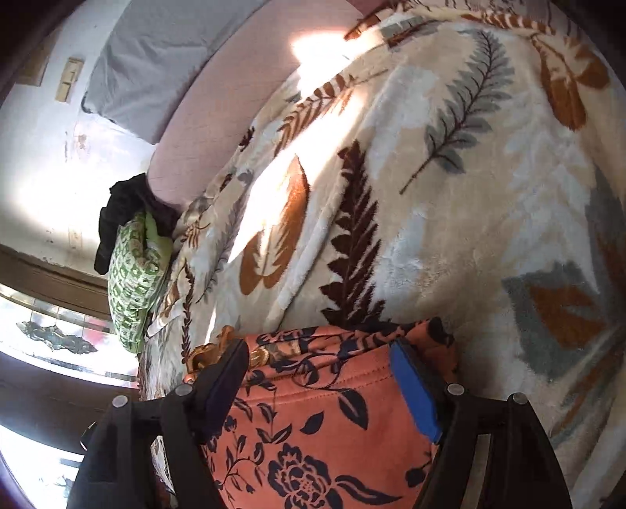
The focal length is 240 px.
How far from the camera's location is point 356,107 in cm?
21.0

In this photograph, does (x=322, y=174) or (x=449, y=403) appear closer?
(x=449, y=403)

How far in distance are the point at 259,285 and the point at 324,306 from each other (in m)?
0.107

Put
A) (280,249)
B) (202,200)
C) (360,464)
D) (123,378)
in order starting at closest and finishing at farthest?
(360,464), (280,249), (202,200), (123,378)

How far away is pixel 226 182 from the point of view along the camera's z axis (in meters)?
0.435

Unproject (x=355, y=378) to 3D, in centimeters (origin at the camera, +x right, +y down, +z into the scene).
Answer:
(2.2, 6.0, 13.2)

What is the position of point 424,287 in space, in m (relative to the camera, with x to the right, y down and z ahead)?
(0.065, 0.007, 0.136)

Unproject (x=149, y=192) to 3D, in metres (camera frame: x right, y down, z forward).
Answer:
(-0.452, -0.225, 0.502)

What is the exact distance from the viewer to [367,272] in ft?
0.567

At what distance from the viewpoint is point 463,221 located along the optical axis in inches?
4.93

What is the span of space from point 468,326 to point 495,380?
0.034 metres

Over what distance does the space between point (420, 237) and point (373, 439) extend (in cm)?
12.8

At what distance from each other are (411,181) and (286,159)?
0.631 feet

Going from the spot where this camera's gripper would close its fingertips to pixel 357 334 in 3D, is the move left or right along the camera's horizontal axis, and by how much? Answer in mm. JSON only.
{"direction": "right", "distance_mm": 24}

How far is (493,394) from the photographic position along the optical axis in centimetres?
8.8

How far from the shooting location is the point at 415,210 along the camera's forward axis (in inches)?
5.96

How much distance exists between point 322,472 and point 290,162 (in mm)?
322

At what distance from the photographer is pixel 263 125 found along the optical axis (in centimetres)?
36.0

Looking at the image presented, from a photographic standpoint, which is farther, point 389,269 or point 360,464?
point 389,269

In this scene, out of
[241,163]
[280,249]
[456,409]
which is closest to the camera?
[456,409]

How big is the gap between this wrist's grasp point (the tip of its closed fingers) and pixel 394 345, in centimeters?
4.2

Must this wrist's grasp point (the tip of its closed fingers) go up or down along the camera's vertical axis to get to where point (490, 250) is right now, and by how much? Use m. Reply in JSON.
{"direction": "up", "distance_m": 0.051}

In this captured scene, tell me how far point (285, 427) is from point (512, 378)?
6.24 inches

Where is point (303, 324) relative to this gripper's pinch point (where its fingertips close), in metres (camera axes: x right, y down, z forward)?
(-0.014, 0.005, 0.078)

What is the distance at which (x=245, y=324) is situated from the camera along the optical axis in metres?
0.273

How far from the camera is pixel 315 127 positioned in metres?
0.261
